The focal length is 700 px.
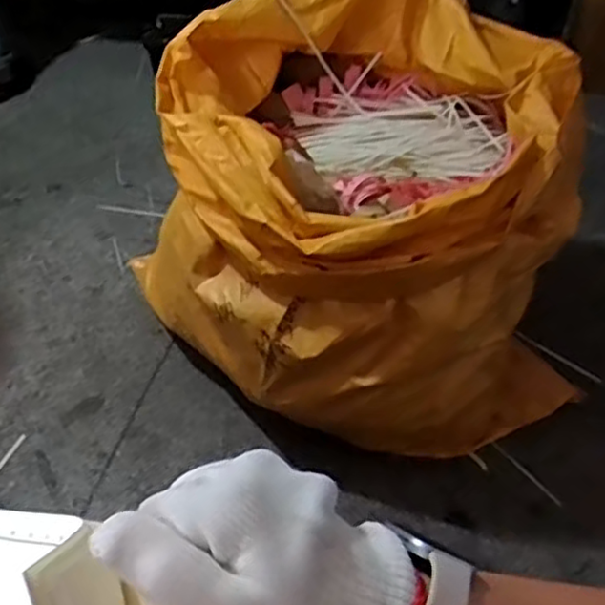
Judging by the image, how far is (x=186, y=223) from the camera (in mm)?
1223

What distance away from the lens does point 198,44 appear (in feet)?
3.80

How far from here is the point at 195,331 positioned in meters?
1.34

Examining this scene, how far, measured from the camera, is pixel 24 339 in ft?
5.19

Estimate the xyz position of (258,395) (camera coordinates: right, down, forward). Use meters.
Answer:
(-0.079, 0.167, 1.247)

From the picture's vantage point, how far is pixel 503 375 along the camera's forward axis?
1.35 meters

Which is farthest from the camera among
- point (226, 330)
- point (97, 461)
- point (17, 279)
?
point (17, 279)

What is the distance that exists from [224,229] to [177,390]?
46.4 centimetres

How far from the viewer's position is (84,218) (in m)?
1.86

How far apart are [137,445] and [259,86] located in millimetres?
721

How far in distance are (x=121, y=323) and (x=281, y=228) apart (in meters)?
0.70

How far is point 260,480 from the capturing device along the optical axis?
281 millimetres

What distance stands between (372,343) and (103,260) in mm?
929

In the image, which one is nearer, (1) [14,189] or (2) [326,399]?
(2) [326,399]

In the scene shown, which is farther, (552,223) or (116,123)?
(116,123)

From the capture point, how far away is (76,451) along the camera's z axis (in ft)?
4.56

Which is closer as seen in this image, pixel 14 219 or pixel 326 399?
pixel 326 399

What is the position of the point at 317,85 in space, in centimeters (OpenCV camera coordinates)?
(2.8, -40.4, 133.1)

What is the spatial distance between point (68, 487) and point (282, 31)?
91.8cm

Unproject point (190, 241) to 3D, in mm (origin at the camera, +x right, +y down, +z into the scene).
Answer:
(-195, -105, 1236)

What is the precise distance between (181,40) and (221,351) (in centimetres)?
52.4

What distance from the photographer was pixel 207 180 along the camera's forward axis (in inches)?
44.65

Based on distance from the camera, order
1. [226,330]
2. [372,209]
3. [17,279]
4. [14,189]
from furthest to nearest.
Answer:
1. [14,189]
2. [17,279]
3. [226,330]
4. [372,209]
